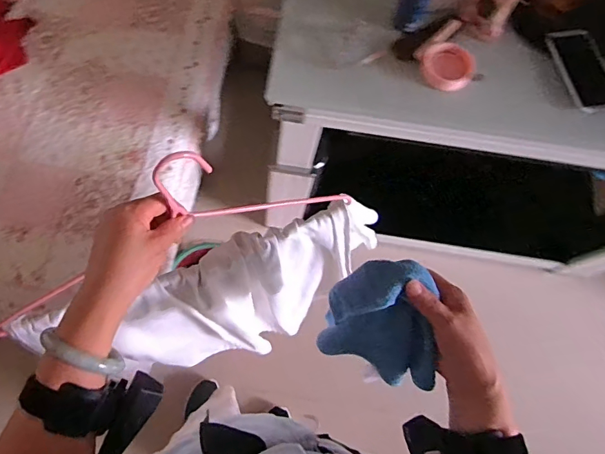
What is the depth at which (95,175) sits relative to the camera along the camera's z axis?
997 mm

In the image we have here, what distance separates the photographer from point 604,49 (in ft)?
2.702

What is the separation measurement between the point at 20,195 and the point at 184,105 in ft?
1.471

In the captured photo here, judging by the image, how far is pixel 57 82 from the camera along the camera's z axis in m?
1.057

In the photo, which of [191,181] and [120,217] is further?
[191,181]

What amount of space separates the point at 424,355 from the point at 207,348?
0.511 metres

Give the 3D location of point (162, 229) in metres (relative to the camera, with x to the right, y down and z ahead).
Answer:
(-0.126, 0.002, 0.378)

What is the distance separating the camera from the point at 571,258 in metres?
1.395

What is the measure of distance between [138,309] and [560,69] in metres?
0.816

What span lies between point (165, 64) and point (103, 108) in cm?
19.0

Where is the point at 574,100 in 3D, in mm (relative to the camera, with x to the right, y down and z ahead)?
(464, -220, 804)

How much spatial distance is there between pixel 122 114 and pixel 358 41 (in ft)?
1.968

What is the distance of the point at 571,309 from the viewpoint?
1.877 metres

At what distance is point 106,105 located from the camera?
104.1 cm

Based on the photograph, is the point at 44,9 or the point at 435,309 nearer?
the point at 435,309

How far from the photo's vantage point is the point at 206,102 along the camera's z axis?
115.4 centimetres

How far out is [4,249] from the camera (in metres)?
0.899

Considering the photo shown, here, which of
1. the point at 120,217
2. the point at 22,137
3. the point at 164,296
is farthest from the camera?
the point at 22,137

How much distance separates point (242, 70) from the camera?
141.0cm

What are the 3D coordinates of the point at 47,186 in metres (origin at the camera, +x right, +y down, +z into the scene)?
(-0.604, -0.097, 0.973)

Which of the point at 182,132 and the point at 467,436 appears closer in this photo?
the point at 467,436

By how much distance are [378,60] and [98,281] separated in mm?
675

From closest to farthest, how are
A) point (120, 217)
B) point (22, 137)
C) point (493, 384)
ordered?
point (120, 217) < point (493, 384) < point (22, 137)
